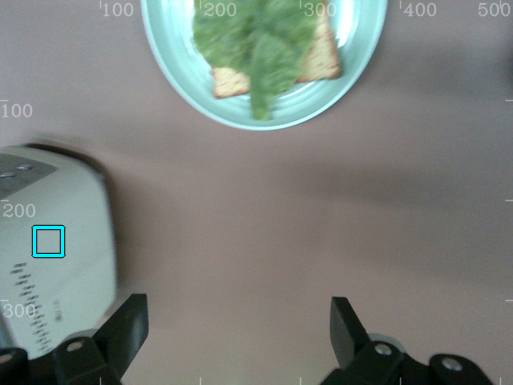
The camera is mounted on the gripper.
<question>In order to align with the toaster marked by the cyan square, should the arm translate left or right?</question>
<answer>left</answer>
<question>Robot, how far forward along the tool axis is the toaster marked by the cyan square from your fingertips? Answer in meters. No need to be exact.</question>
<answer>0.13</answer>
